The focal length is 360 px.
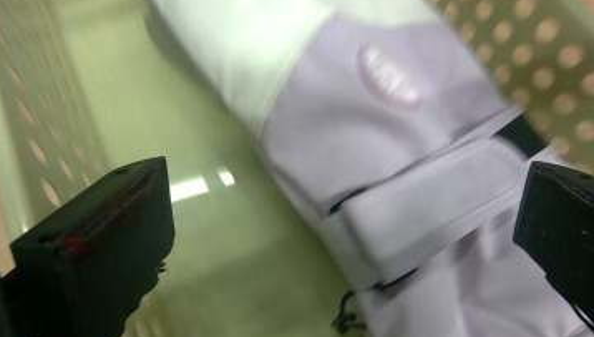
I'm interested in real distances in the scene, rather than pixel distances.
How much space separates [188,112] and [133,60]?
0.044 metres

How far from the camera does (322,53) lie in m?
0.130

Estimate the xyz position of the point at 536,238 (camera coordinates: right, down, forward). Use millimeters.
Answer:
(55, 16, 80)

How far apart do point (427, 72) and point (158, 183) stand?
11.0 cm

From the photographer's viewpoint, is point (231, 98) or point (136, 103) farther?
point (136, 103)

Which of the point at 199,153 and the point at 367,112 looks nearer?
the point at 367,112

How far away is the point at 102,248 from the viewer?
0.205 ft

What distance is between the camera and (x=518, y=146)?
13.0cm

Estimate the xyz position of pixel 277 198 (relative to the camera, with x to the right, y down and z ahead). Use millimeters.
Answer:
(-9, 15, 181)

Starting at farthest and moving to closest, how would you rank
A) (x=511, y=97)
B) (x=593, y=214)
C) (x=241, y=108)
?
(x=511, y=97), (x=241, y=108), (x=593, y=214)

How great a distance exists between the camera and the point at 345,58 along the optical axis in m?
0.130

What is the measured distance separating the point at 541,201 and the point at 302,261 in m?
0.112

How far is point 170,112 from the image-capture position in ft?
0.626

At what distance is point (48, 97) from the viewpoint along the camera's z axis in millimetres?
146

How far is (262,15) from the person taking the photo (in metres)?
0.135

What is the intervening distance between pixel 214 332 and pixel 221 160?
0.262 feet

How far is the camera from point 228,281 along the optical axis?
16.4 cm

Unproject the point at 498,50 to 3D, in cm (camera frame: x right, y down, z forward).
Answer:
(10.1, -5.9, 17.5)

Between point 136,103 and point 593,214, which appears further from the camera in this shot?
point 136,103

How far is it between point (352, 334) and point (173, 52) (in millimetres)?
174

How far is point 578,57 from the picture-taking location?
144 mm

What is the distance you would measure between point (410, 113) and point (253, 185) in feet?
0.290

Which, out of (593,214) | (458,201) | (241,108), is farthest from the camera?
(241,108)
